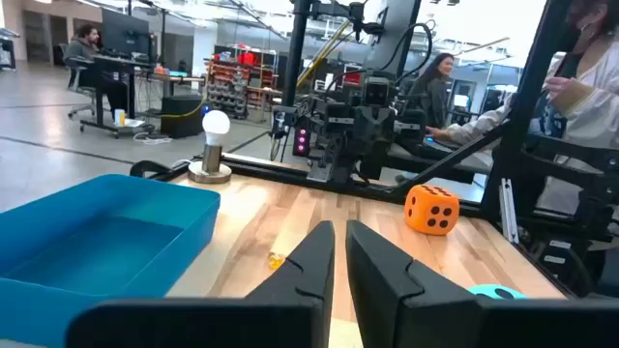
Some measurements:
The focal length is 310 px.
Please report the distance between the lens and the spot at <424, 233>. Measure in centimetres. approx. 61.6 centimetres
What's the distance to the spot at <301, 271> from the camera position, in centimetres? approx. 6.9 centimetres
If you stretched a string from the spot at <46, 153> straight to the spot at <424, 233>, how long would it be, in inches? approx. 141.8 inches
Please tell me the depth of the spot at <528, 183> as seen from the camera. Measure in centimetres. approx. 76.3 centimetres
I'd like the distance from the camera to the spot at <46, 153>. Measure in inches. approx. 115.5 inches
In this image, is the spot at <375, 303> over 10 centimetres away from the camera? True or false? false
